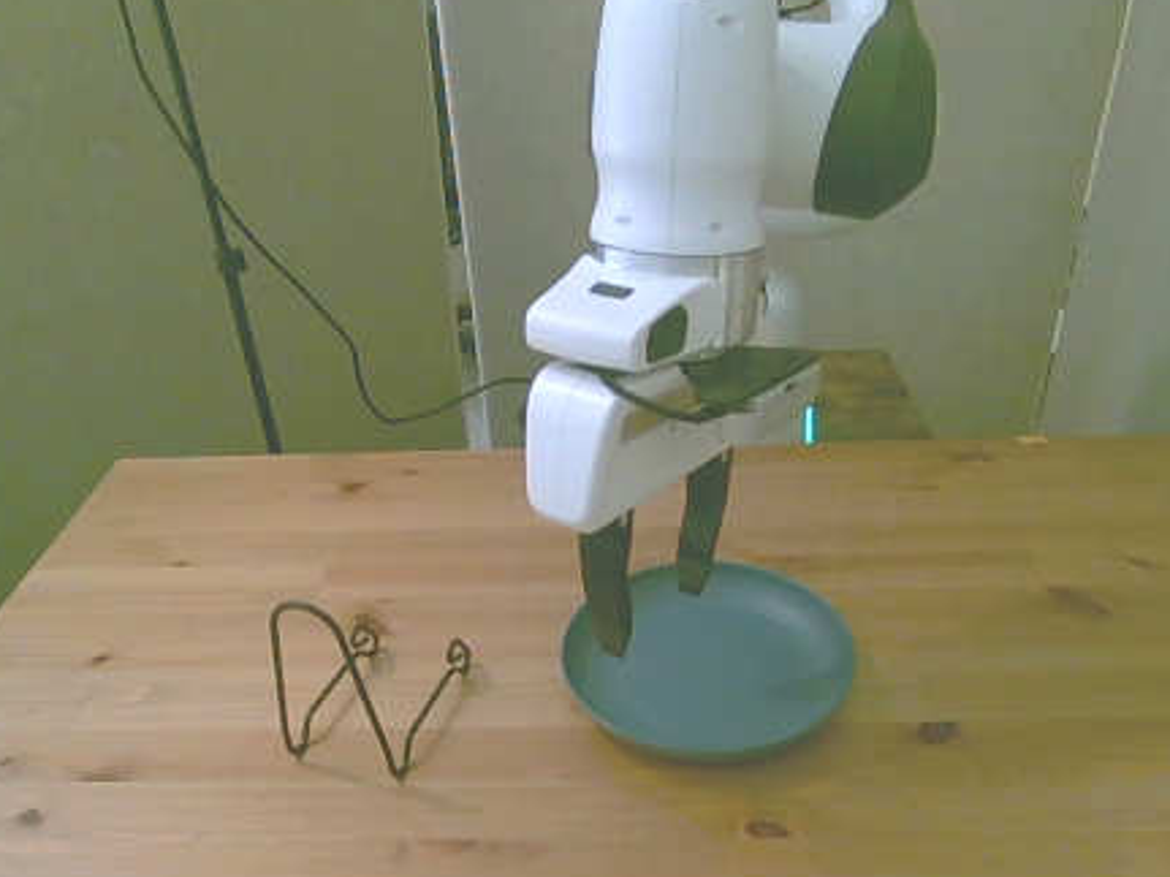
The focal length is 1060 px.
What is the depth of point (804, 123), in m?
0.540
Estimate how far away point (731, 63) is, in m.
0.466
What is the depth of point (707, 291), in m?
0.502
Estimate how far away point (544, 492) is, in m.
0.511
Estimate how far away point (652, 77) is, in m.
0.468
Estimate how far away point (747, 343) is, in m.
0.597
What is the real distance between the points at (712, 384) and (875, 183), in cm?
13.2
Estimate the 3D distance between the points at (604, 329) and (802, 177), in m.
0.161
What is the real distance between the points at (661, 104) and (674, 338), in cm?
10.2
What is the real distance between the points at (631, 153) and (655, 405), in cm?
12.2
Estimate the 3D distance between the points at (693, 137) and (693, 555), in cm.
26.0
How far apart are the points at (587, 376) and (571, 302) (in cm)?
3.7
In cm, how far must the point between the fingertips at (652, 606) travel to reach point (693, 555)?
4.4
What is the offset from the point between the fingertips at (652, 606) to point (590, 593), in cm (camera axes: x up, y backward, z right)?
1.1, 4.8, -3.7
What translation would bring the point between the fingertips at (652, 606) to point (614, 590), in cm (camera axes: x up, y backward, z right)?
1.3, 6.1, -2.4
